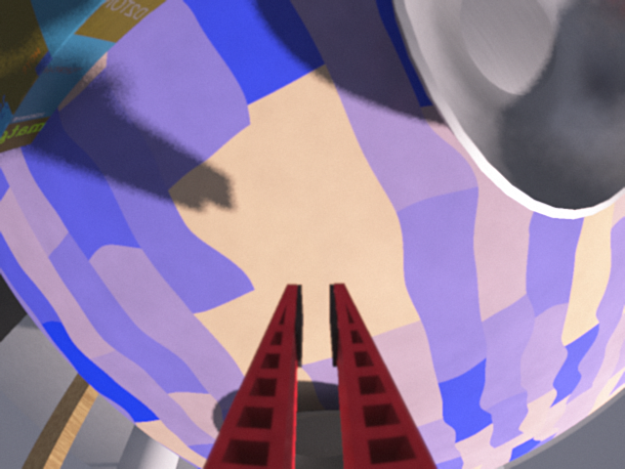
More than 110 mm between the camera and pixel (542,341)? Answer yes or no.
yes
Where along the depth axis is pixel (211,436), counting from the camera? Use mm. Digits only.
227
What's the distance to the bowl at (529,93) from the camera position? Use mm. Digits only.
108
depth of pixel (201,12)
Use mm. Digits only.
99
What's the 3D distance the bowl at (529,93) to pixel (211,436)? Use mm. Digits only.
350
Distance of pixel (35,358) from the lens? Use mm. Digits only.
1434
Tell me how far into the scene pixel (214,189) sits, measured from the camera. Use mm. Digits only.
133
